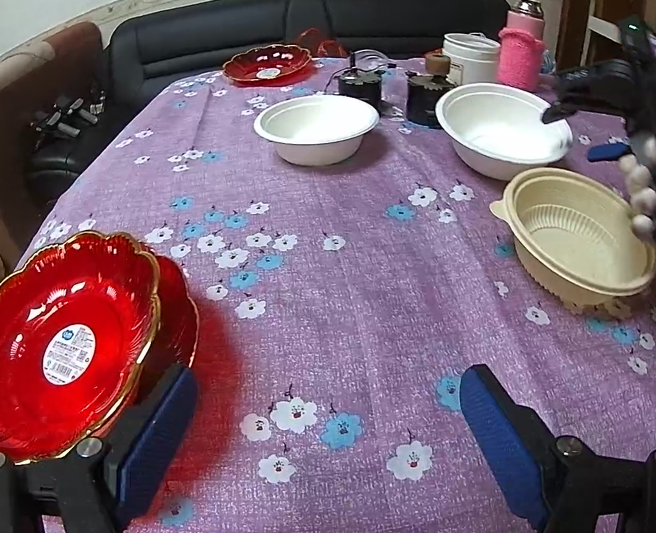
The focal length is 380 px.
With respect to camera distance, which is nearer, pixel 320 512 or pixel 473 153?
pixel 320 512

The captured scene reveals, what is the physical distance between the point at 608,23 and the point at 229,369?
1.559m

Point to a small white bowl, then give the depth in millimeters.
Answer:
[316, 129], 425 millimeters

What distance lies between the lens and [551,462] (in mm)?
65

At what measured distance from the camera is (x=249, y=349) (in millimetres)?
241

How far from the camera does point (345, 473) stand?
0.181 m

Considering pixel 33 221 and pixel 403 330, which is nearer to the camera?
pixel 403 330

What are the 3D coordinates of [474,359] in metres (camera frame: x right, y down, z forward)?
(0.095, 0.061, 0.225)

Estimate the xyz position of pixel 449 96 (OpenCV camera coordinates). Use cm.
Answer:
(13.7, -19.1, 37.5)

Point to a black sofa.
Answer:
(307, 25)

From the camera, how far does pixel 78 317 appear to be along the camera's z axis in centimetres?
20.5

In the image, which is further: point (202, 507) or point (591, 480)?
point (202, 507)

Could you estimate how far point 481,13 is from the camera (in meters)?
1.218

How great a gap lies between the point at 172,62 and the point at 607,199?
1577 millimetres

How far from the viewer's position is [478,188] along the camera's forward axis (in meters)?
0.347

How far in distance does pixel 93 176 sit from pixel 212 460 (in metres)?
0.387

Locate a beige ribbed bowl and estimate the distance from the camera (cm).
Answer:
(580, 238), 29.5 cm

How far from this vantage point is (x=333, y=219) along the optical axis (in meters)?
0.329

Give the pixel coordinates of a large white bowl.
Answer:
(504,129)

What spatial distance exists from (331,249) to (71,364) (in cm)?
21.2

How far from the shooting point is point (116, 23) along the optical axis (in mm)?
1332
